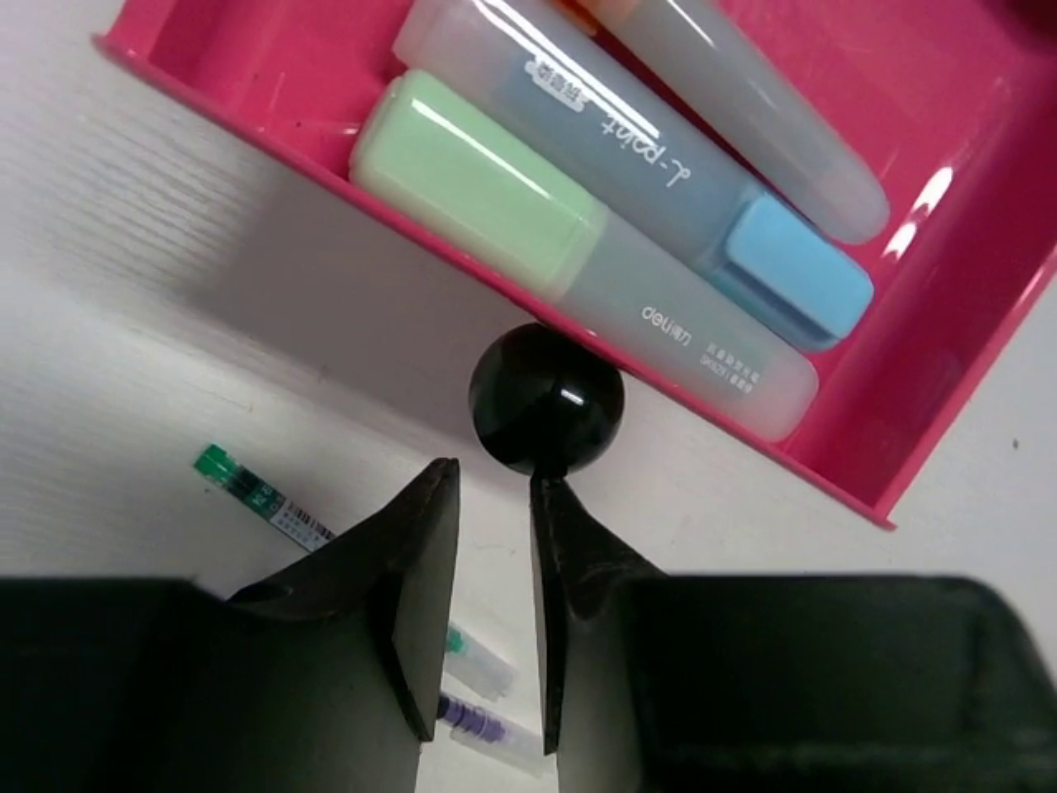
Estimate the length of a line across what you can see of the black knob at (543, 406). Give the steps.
True size: about 3.3 cm
Opposite edges: (476, 367), (608, 444)
Size in the image = sqrt((608 - 476)^2 + (444 - 367)^2) = 153 px
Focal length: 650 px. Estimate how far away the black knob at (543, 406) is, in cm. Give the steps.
Depth = focal length * true size / size in the image = 650 * 3.3 / 153 = 14.0 cm
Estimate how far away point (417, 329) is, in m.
0.23
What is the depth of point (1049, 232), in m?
0.15
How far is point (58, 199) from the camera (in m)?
0.19
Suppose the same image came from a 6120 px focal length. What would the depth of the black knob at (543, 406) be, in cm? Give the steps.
Depth = focal length * true size / size in the image = 6120 * 3.3 / 153 = 132.0 cm
